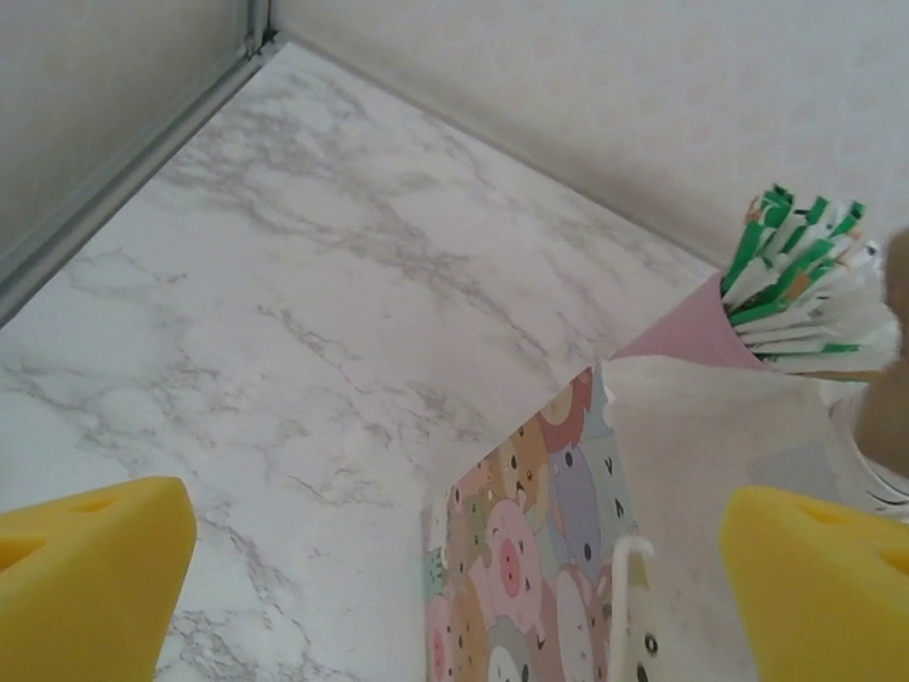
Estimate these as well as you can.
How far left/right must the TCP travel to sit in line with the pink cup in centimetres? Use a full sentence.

Centering the tool tip on the pink cup calls for a sideways translation of 18.7 centimetres to the right.

